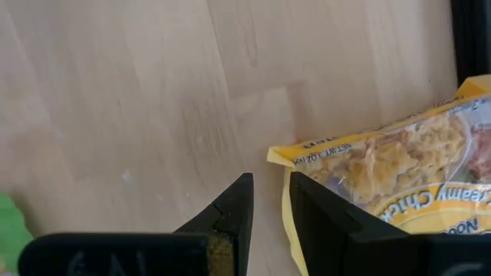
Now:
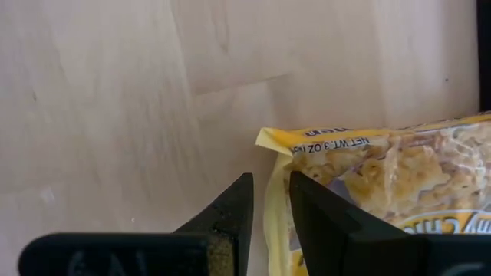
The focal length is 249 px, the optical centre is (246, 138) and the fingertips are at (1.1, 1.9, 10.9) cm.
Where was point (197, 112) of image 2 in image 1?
[235, 112]
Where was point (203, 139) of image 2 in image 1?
[240, 133]
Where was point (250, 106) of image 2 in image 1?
[274, 107]
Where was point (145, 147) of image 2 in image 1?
[196, 139]
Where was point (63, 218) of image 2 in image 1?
[135, 193]
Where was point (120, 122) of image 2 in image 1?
[178, 120]
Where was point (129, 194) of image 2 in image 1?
[184, 175]
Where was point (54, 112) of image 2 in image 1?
[131, 113]
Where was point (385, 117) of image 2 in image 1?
[380, 111]
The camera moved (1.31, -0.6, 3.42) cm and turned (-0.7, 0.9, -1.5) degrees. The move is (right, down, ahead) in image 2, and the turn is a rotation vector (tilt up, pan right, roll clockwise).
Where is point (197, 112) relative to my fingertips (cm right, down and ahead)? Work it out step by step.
Match in image 1: (235, 112)
Lens distortion: small
With the camera's turn undone = (235, 112) rotated by (0.7, -0.9, 1.5) degrees = (232, 109)
Disparity in x = 232 − 197 = 35 px
Pixels from centre = 232 − 246 = -14 px
Depth = (focal length × move right − pixels from centre × move ahead) ÷ disparity = (249 × 1.31 − (-14) × 3.42) ÷ 35 = (326.19 − (-47.88)) ÷ 35 = 374.07 ÷ 35 = 10.7 cm
Right of the camera = (x − centre x) × depth ÷ focal length = (197 − 246) × 10.7 ÷ 249 = -2.1 cm
Down from the camera = (y − centre y) × depth ÷ focal length = (112 − 138) × 10.7 ÷ 249 = -1.1 cm
Offset = (right, down, depth) − fingertips = (-2.1, -1.1, 10.7) − (1.1, 1.9, 10.9) = (-3.2, -3.0, -0.2) cm
If I closed now, would that point be between the fingertips? no
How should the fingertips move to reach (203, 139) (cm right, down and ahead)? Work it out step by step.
Match in image 1: (240, 133)
Lens distortion: small
With the camera's turn undone = (240, 133) rotated by (0.7, -0.9, 1.5) degrees = (236, 130)
Disparity in x = 236 − 203 = 33 px
Pixels from centre = 236 − 246 = -10 px
Depth = (focal length × move right − pixels from centre × move ahead) ÷ disparity = (249 × 1.31 − (-10) × 3.42) ÷ 33 = (326.19 − (-34.2)) ÷ 33 = 360.39 ÷ 33 = 10.9 cm
Right of the camera = (x − centre x) × depth ÷ focal length = (203 − 246) × 10.9 ÷ 249 = -1.9 cm
Down from the camera = (y − centre y) × depth ÷ focal length = (139 − 138) × 10.9 ÷ 249 = 0.0 cm
Offset = (right, down, depth) − fingertips = (-1.9, 0.0, 10.9) − (1.1, 1.9, 10.9) = (-3.0, -1.9, 0.0) cm
If I closed now, would that point be between the fingertips? maybe
